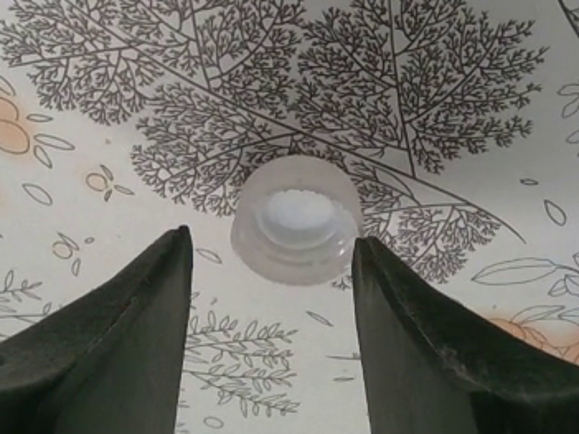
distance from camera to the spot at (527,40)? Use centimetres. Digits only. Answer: 13.1
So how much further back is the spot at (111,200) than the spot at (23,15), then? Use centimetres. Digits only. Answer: 3.0
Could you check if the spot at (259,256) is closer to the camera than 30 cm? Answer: Yes
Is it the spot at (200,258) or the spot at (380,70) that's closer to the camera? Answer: spot at (380,70)
